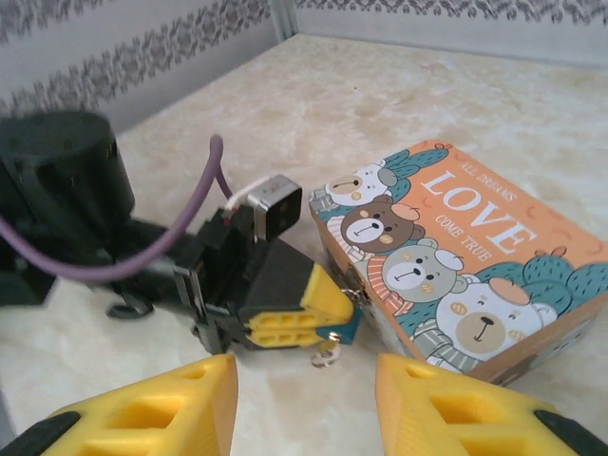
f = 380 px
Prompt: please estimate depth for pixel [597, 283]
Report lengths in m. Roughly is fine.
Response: The depth is 0.20 meters.

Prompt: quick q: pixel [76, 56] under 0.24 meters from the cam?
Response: nope

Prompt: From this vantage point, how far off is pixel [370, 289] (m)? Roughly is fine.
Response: I'd estimate 0.23 meters.

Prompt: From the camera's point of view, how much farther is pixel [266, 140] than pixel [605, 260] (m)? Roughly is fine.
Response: 0.31 meters farther.

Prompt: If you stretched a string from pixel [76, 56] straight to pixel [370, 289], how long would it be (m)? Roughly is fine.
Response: Close to 0.65 meters.

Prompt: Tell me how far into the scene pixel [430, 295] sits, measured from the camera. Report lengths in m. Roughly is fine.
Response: Looks like 0.21 meters.

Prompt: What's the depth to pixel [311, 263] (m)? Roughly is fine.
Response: About 0.24 meters from the camera.

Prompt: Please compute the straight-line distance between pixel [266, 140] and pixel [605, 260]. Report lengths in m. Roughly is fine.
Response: Looks like 0.41 meters.

